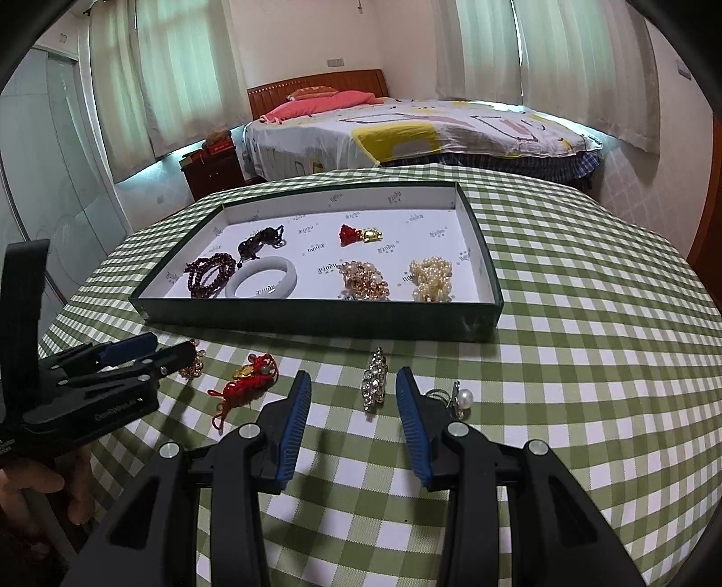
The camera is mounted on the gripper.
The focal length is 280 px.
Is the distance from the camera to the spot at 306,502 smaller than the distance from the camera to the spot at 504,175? Yes
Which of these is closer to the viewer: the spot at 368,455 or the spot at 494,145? The spot at 368,455
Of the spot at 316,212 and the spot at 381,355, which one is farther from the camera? The spot at 316,212
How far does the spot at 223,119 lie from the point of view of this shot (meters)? 1.76 m
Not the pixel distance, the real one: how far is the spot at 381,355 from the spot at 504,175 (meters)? 0.50 m
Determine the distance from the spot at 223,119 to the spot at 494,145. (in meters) 2.22 m
